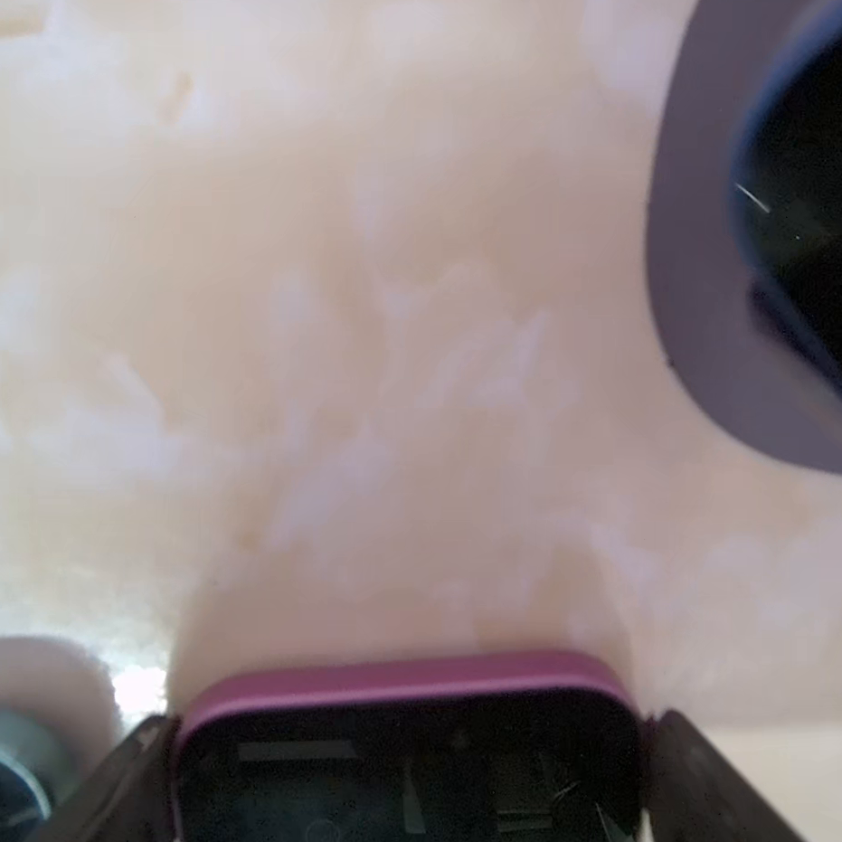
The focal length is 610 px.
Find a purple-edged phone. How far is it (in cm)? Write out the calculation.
Location: (417, 798)
Opposite edges: (175, 797), (638, 797)
Size in pixels = 638 − 175 = 463 px
Real size ≈ 6.9 cm
Depth = focal length × real size ÷ size in pixels = 610 × 6.9 ÷ 463 = 9.1 cm
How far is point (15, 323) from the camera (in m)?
0.085
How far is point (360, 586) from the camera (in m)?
0.095
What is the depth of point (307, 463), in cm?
9.1
